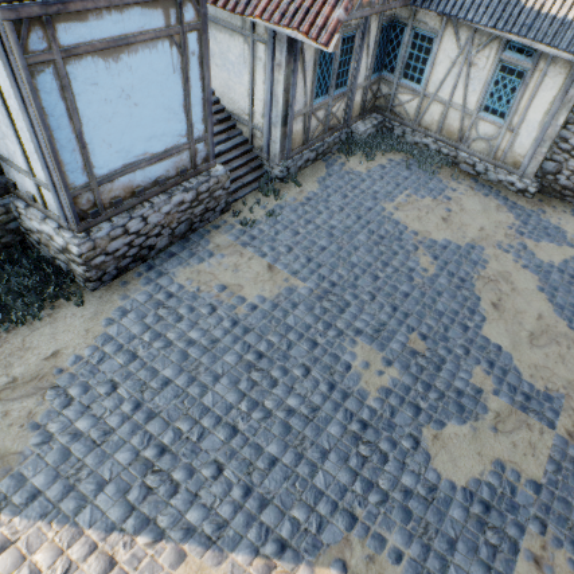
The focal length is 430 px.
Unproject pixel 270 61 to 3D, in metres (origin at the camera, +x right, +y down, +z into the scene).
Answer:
(-0.25, -4.48, 8.99)

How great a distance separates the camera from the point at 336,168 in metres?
11.4

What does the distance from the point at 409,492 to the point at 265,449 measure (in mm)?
2064

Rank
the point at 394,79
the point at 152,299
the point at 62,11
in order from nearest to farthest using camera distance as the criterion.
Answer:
the point at 62,11 < the point at 152,299 < the point at 394,79

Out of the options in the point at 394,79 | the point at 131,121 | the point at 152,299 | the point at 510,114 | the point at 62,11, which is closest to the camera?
the point at 62,11

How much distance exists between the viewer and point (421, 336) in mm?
7544

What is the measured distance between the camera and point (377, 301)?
8080 mm

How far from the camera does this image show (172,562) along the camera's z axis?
4931mm

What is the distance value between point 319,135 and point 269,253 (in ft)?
14.0

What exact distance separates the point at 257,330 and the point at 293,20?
5479 mm

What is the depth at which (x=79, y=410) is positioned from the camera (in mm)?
6199

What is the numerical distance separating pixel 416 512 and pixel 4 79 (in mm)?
7544

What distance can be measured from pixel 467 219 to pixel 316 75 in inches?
191

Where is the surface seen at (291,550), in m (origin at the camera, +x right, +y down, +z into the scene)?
(0.07, 3.18, 5.04)

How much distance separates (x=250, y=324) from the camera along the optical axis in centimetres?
747

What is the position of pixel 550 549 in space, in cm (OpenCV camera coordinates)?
(349, 348, 511)

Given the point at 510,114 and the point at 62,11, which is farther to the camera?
the point at 510,114

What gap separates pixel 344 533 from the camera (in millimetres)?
5190

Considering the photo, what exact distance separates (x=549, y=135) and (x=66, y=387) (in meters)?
11.8

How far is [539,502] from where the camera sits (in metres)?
5.53

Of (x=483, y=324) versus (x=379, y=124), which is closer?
(x=483, y=324)

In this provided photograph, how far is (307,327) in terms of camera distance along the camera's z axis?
7517 mm

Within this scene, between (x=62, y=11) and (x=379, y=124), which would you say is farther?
(x=379, y=124)
